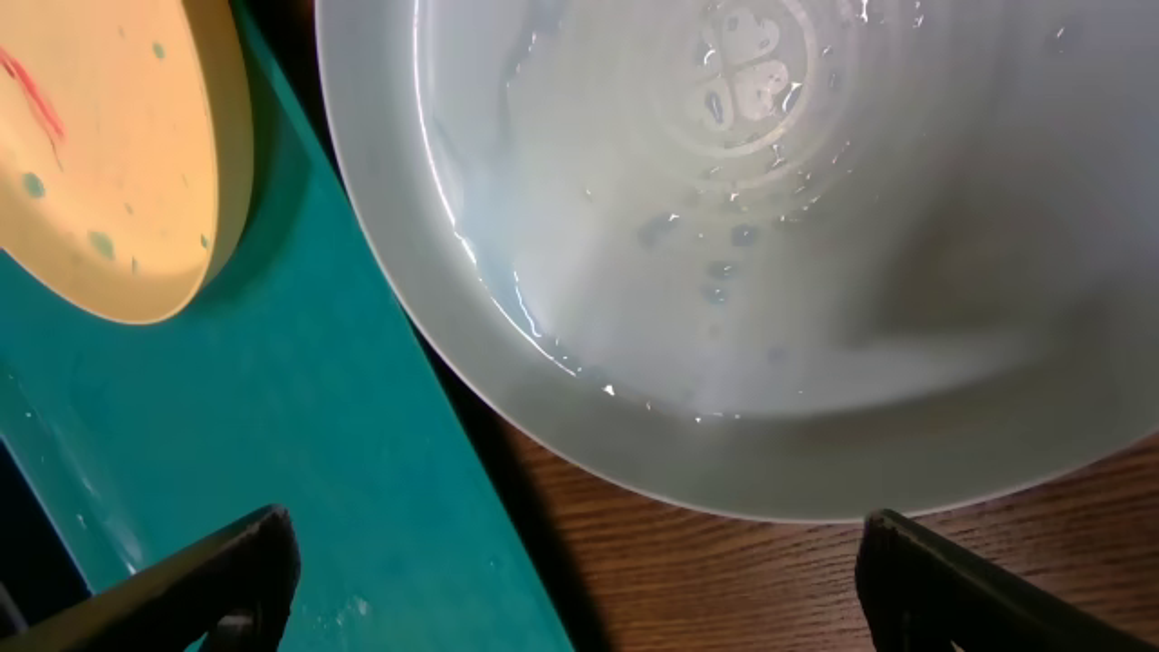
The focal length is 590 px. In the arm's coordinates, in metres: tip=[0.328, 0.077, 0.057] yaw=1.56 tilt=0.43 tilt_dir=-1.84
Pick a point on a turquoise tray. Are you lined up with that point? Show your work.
Turquoise tray: at (227, 410)
Spot straight below the gripper: (673, 393)
Gap right in the image ≈ -0.182 m
Gap up in the image ≈ -0.046 m
Image right, in the arm's axes = (cos(yaw), sin(yaw)) = (cos(1.56), sin(1.56)) = (0.011, 1.000)
Image up, in the arm's axes = (-sin(yaw), cos(yaw)) = (-1.000, 0.011)
Move = gap right × image right + gap up × image up = -0.182 × (0.011, 1.000) + (-0.046) × (-1.000, 0.011) = (0.044, -0.183) m
Target = tip + move = (0.328, 0.077) + (0.044, -0.183) = (0.372, -0.106) m
Distance to move = √(0.044² + (-0.183)²) = 0.188 m
Lined up (within 0.02 m)? 0.188 ≥ 0.02, so no
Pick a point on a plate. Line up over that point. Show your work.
Plate: at (127, 129)
Spot straight below the gripper: (673, 393)
Gap right in the image ≈ -0.195 m
Gap up in the image ≈ 0.062 m
Image right, in the arm's axes = (cos(yaw), sin(yaw)) = (cos(1.56), sin(1.56)) = (0.011, 1.000)
Image up, in the arm's axes = (-sin(yaw), cos(yaw)) = (-1.000, 0.011)
Move = gap right × image right + gap up × image up = -0.195 × (0.011, 1.000) + 0.062 × (-1.000, 0.011) = (-0.064, -0.194) m
Target = tip + move = (0.328, 0.077) + (-0.064, -0.194) = (0.264, -0.117) m
Distance to move = √((-0.064)² + (-0.194)²) = 0.204 m
Lined up before the move (within 0.02 m)? 0.204 ≥ 0.02, so no
